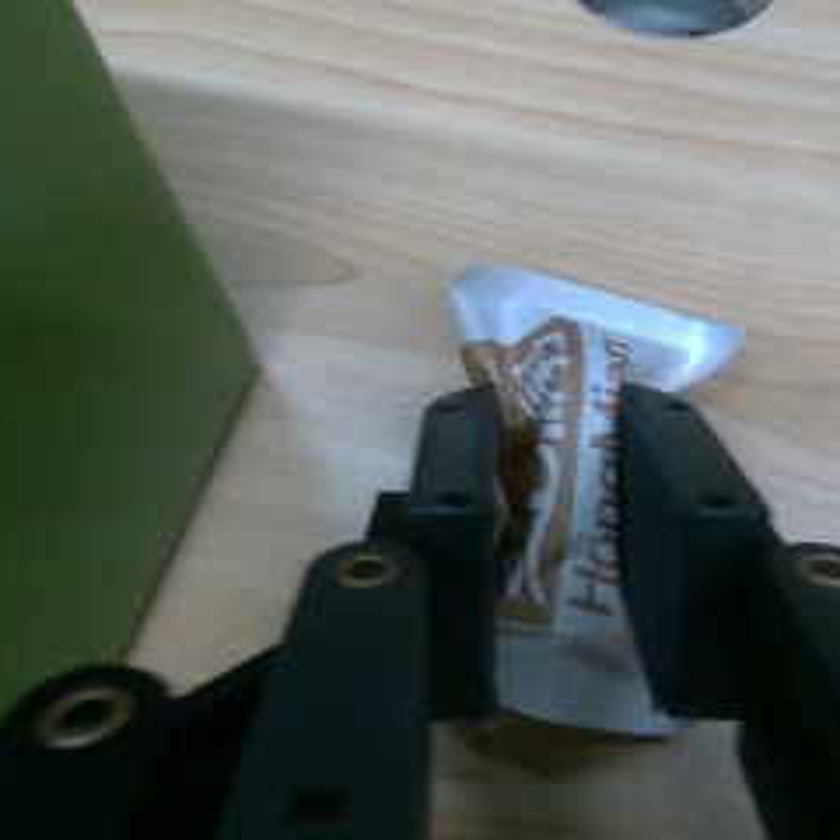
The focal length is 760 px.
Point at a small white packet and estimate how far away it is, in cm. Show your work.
Pixel: (565, 341)
Endpoints: (536, 715), (600, 293)
Span in pixels = sqrt((600 - 536)^2 + (715 - 293)^2) = 427 px
Physical span: about 5.6 cm
Depth = focal length * physical span / span in pixels = 760 * 5.6 / 427 = 10.0 cm
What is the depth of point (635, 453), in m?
0.089
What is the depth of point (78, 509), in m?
0.090
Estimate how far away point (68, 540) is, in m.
0.089
